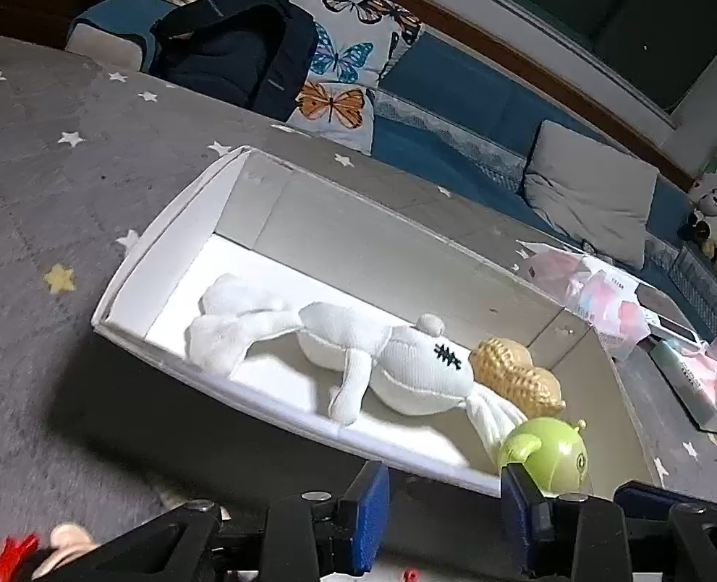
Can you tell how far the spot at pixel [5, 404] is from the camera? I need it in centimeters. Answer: About 20.1 centimeters
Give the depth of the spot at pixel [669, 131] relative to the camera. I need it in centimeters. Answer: About 269.5 centimeters
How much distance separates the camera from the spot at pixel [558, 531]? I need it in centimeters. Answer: About 9.7 centimeters
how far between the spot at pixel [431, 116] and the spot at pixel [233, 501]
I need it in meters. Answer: About 1.839 meters
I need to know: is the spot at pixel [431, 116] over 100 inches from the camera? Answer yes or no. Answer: No
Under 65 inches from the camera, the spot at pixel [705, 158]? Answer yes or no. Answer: No
